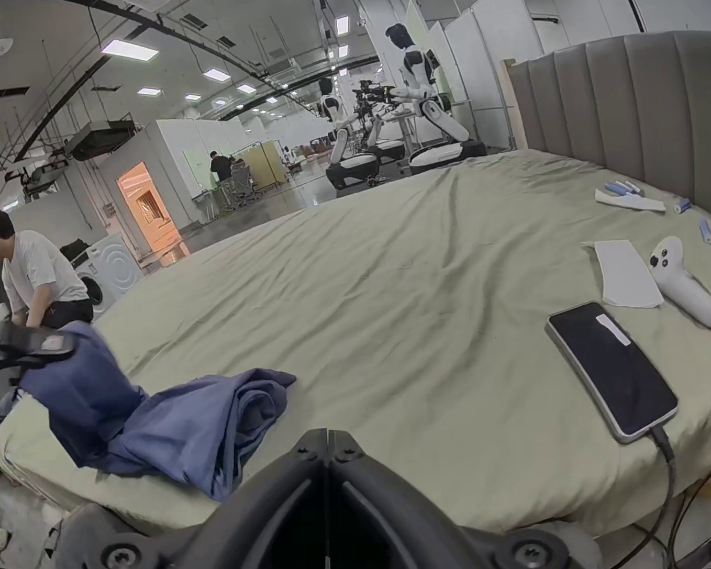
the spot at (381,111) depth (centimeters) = 453.7
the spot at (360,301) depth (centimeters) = 41.2
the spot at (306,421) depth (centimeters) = 25.5
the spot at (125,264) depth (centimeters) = 244.6
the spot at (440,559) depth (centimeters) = 4.5
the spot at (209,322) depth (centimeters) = 51.0
